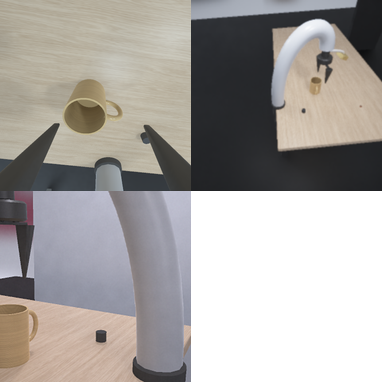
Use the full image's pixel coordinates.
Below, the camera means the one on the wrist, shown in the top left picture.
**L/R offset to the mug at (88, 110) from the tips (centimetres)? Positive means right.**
-3.3

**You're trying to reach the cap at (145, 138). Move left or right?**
right

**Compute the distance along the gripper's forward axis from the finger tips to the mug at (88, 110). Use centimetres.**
11.7

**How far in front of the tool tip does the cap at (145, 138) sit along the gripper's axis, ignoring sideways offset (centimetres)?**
12.0

